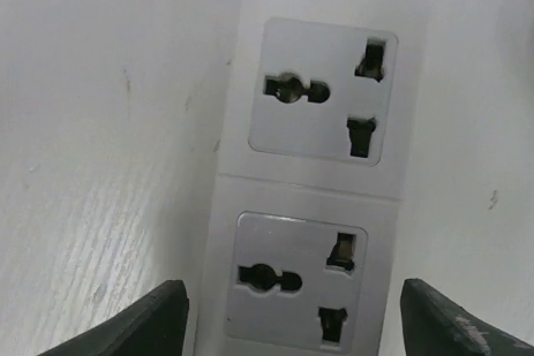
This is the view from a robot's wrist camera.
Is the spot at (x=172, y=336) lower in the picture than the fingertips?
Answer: yes
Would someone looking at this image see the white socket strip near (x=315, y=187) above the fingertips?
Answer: yes
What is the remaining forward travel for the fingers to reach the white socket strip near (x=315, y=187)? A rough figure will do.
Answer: 0.01 metres
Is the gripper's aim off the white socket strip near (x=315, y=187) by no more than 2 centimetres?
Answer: no
